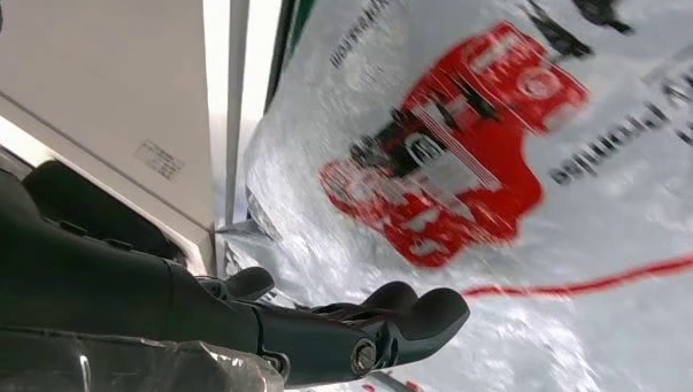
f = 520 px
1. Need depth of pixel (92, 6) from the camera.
Depth: 727 mm.
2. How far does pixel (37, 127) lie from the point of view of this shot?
About 660 mm from the camera.
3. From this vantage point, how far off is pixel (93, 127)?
It's 678 mm away.
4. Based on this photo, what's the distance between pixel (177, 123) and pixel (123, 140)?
It comes to 76 mm.
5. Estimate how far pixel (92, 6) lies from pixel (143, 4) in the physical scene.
My estimate is 73 mm.
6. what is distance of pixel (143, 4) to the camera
Close to 744 mm.
